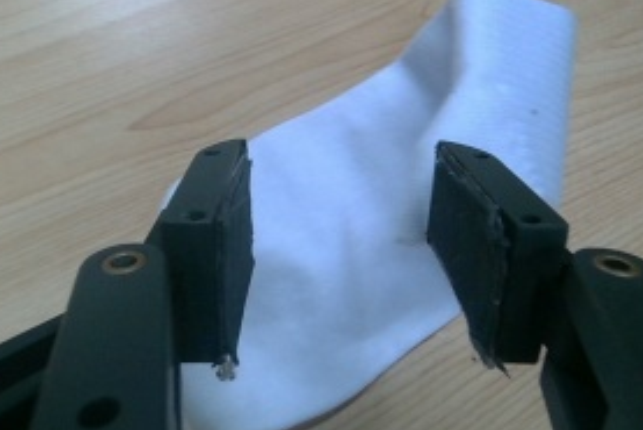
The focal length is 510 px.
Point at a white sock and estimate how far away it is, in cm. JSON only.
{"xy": [351, 298], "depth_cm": 14.9}
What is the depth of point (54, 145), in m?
0.16
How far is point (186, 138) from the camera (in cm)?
16.8
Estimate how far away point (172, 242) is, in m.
0.08
